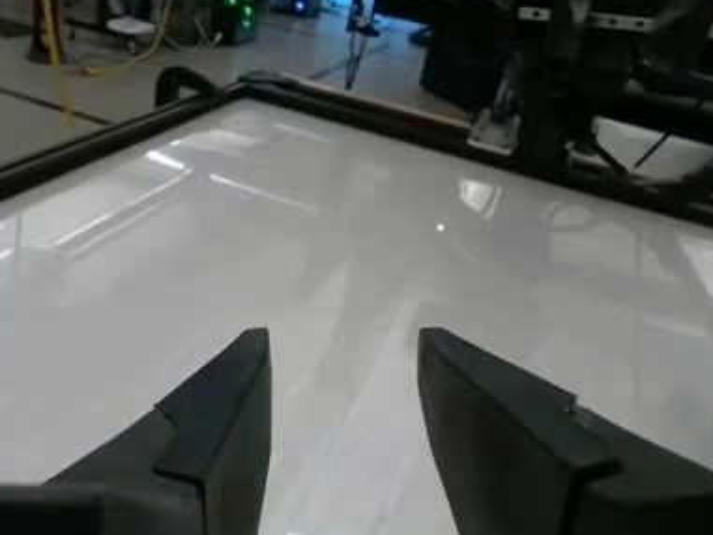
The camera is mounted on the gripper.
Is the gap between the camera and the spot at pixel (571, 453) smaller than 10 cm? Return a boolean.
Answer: true
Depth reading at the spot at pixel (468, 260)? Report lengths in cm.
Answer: 49.1 cm
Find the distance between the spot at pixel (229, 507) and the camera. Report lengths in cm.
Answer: 6.9 cm
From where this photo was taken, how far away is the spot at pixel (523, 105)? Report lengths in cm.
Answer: 67.6 cm
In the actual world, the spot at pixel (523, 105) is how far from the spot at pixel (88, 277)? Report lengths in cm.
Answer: 50.2 cm
